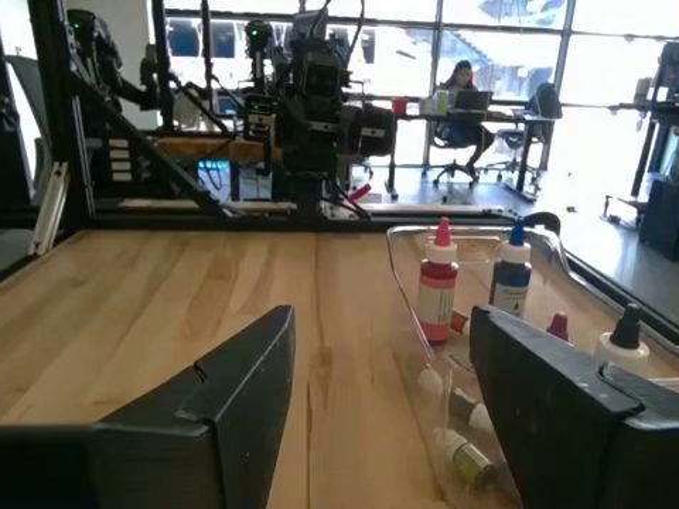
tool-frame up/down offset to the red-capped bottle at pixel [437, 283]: down: 12 centimeters
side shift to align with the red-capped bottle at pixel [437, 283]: right: 7 centimeters
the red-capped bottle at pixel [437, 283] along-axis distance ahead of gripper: 29 centimeters
